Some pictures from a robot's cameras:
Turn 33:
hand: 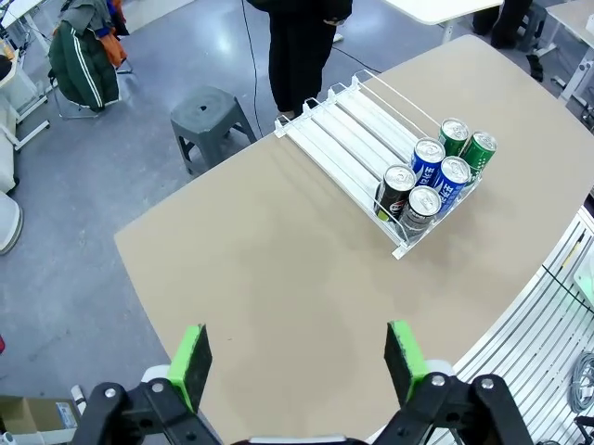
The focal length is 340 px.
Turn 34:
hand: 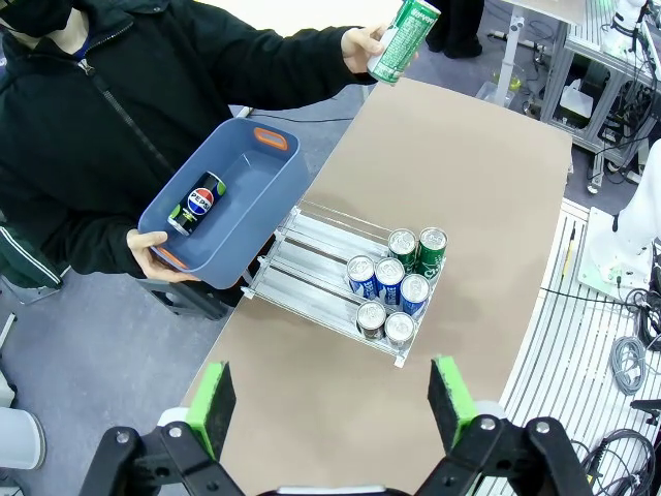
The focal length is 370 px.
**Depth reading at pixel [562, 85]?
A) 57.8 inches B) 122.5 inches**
A

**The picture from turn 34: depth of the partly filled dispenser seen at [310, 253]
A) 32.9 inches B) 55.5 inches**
A

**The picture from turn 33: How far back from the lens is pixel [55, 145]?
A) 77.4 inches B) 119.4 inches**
A

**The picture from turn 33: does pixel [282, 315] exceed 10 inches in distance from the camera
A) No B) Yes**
B

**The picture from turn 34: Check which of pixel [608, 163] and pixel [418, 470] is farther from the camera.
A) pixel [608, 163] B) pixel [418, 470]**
A

